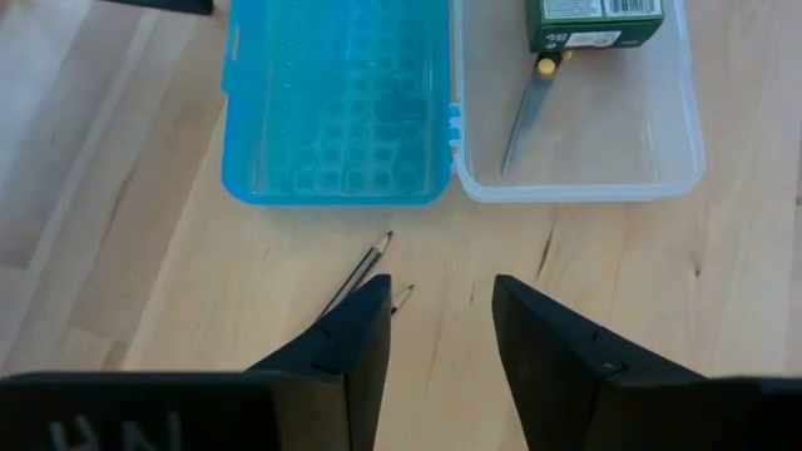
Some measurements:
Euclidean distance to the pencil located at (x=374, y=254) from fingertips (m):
0.149
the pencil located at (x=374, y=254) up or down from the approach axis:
down
